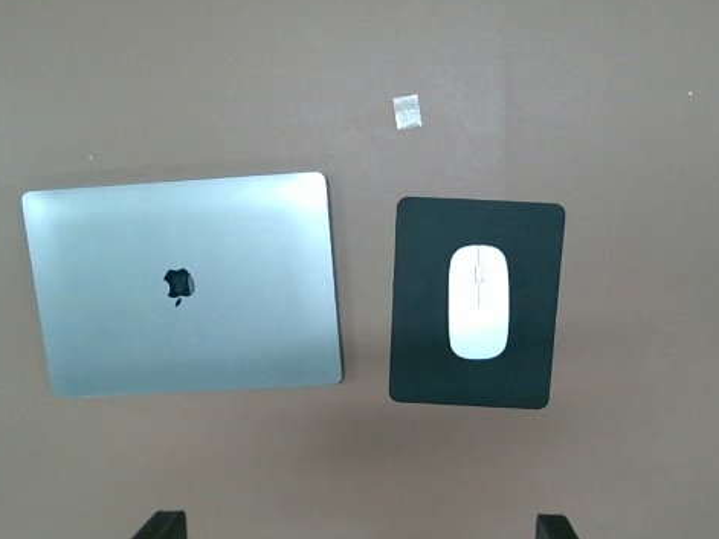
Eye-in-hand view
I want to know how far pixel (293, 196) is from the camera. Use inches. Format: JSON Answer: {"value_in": 22.9}
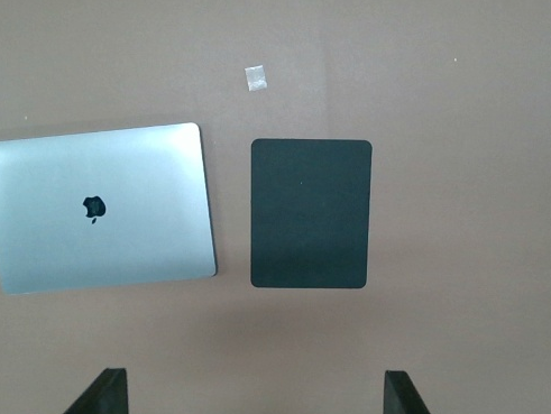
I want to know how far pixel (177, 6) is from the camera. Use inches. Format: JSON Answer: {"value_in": 22.6}
